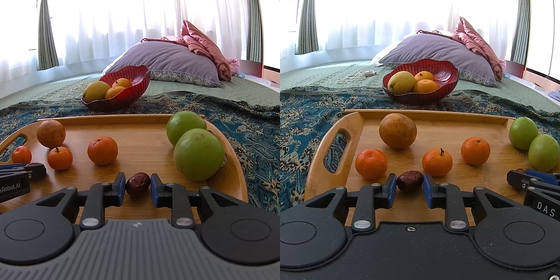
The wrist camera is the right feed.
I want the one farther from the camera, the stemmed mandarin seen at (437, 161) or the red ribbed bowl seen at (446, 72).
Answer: The red ribbed bowl.
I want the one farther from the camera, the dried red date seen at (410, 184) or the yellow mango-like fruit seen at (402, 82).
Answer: The yellow mango-like fruit.
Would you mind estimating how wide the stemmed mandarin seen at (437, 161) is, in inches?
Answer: 1.4in.
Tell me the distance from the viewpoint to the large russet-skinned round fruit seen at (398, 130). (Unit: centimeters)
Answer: 20.6cm.
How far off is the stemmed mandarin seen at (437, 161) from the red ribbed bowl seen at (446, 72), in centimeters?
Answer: 36.0cm.
